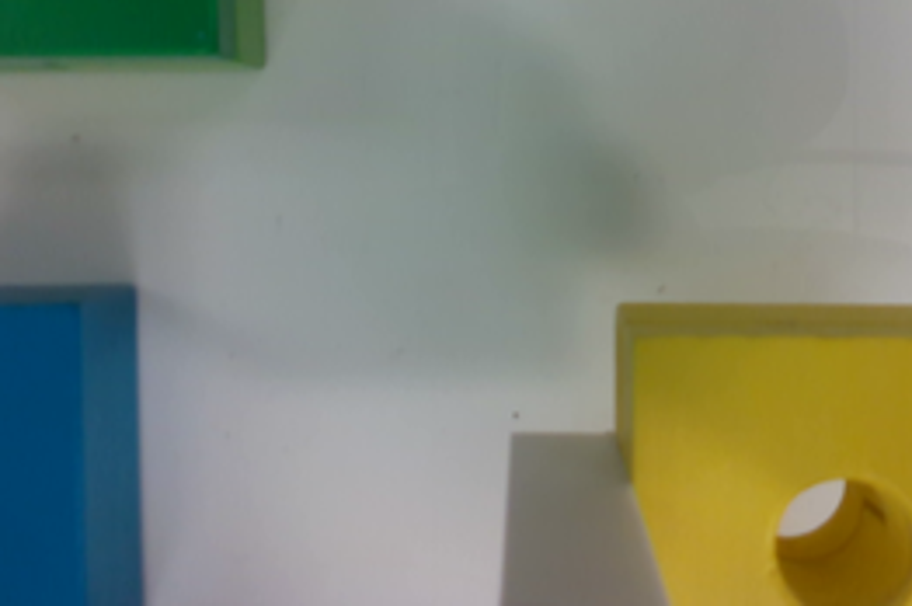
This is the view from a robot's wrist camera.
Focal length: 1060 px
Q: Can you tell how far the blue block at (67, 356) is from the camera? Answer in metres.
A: 0.164 meters
